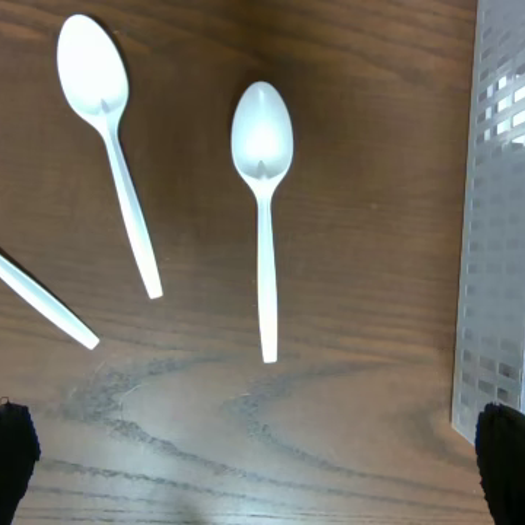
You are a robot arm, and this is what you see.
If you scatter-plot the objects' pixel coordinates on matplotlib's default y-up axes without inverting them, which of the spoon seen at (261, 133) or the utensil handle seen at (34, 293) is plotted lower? The spoon.
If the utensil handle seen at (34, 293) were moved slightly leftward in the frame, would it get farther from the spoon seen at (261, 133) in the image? Yes.
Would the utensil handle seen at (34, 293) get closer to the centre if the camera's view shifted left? Yes.
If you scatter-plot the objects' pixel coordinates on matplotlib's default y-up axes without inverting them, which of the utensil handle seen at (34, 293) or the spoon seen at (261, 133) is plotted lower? The spoon.
